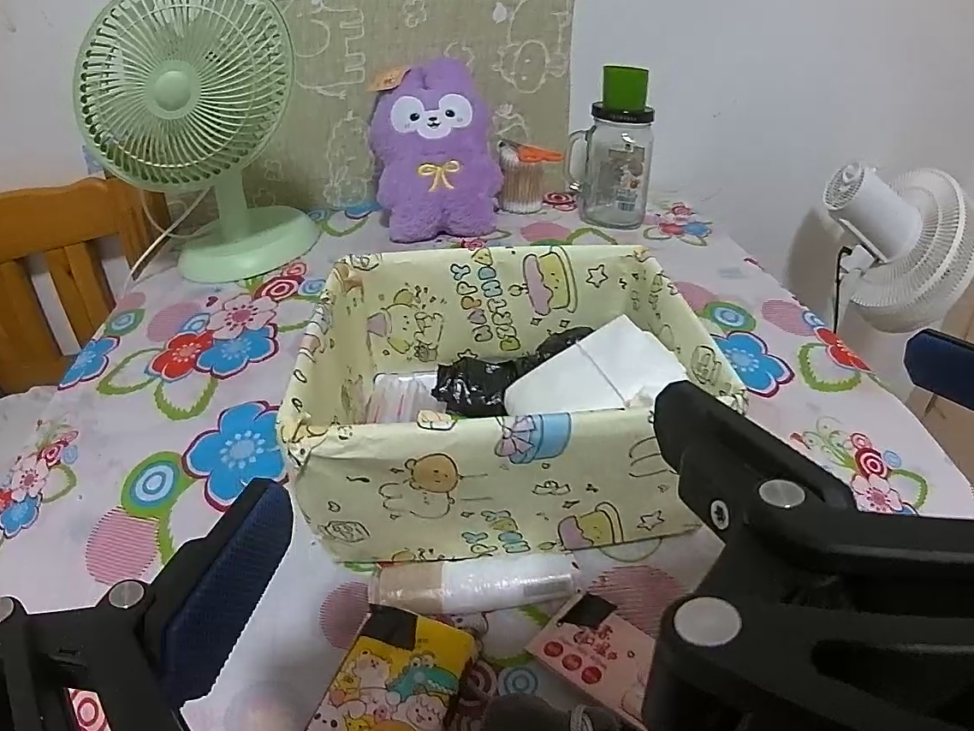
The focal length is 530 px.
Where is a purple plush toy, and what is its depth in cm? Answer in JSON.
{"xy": [428, 130], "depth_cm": 53.1}
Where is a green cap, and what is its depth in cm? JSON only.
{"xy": [623, 84], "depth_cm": 51.1}
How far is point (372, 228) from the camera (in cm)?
59.1
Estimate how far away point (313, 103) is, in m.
0.58
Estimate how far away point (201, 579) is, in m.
0.07
